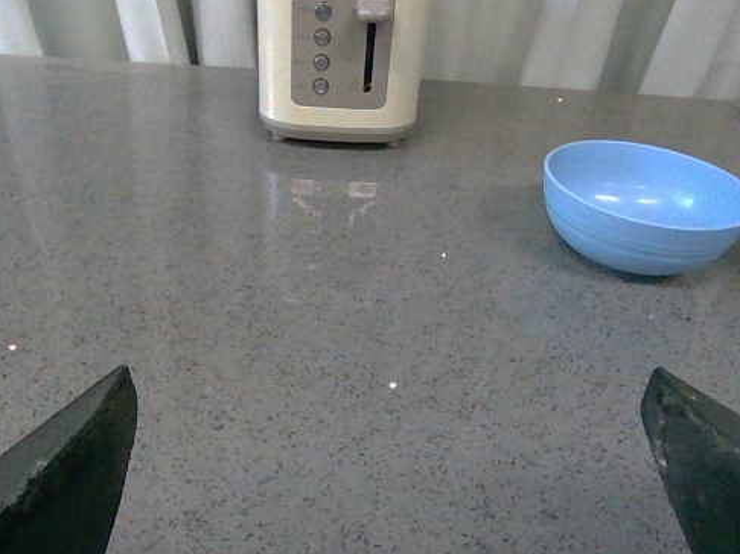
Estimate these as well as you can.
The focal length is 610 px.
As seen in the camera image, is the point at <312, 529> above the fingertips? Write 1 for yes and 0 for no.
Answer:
0.
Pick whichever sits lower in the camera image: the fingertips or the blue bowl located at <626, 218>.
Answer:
The fingertips.
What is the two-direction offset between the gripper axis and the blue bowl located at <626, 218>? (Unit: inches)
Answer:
6.8 inches right and 3.6 inches down.
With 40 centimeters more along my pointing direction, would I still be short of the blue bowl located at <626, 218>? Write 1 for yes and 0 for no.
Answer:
0
